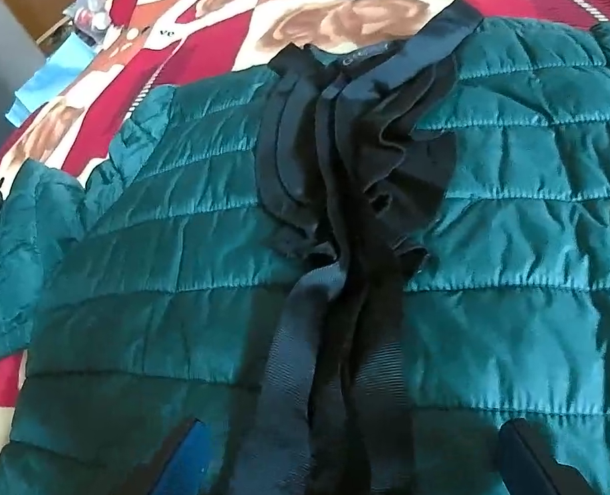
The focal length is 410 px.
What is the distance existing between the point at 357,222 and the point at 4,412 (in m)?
0.310

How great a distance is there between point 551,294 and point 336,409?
9.1cm

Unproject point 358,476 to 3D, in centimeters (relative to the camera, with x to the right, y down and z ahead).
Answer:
(1.6, 7.3, 11.6)

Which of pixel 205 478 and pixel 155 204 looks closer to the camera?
pixel 205 478

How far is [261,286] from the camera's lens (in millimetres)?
181

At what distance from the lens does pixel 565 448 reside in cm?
9.7

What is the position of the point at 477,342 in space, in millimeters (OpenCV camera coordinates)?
(59, 32, 129)

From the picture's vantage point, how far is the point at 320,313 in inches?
6.10

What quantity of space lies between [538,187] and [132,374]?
209mm

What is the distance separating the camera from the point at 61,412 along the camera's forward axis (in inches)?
7.14

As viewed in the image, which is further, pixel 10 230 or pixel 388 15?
pixel 388 15

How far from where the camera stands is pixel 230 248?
0.661 feet

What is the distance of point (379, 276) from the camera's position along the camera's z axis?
156 mm

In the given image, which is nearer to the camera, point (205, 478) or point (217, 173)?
point (205, 478)

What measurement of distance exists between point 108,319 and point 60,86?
0.984 meters

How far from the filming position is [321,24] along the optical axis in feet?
1.356

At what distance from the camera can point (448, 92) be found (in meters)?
0.216
